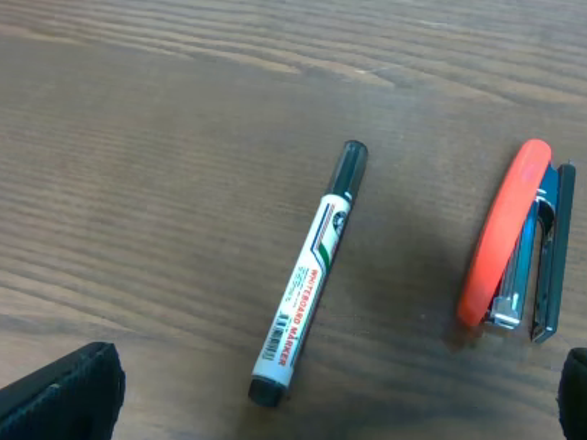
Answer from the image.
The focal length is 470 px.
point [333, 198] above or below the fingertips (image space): above
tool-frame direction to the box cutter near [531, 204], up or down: down
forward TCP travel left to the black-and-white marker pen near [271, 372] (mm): 67
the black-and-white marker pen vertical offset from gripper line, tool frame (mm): down by 69
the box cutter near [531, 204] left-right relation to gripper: right
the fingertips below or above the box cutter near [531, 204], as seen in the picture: below
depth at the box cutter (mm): 224
